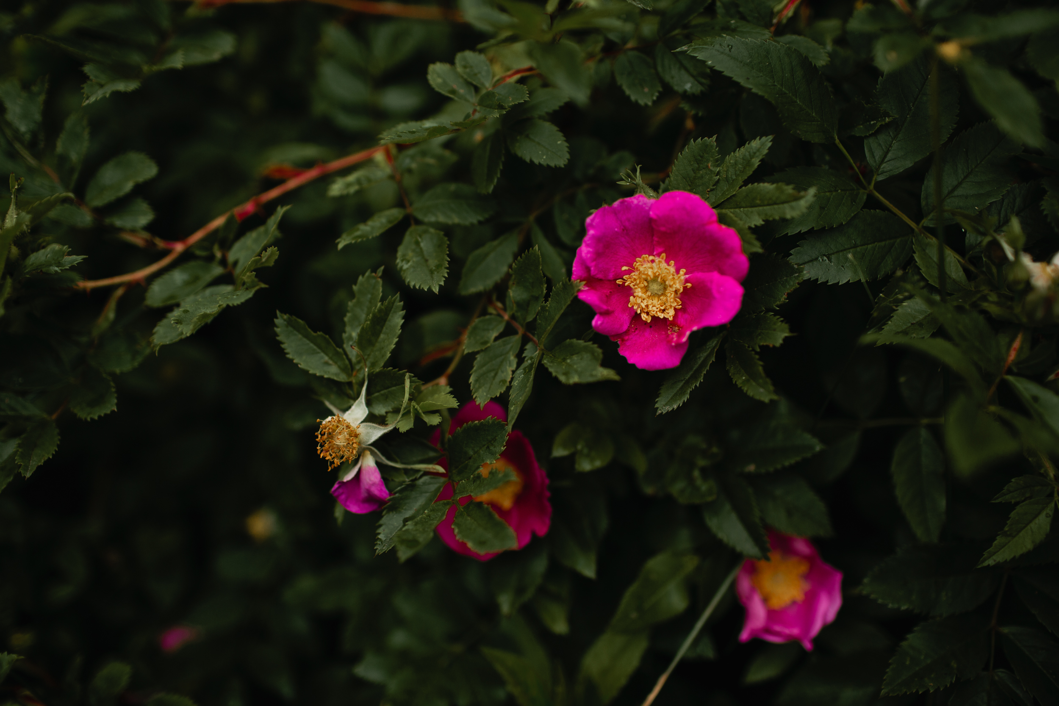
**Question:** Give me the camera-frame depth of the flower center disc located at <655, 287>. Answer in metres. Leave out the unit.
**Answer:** 0.187

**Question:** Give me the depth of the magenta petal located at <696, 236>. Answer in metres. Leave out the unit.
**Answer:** 0.175

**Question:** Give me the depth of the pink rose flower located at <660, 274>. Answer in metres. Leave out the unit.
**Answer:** 0.185

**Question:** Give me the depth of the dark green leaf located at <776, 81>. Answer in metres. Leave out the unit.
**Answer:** 0.186

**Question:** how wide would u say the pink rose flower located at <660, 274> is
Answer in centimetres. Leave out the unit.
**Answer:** 4.6

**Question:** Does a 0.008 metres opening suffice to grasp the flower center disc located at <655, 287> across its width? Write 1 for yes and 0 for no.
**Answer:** 0

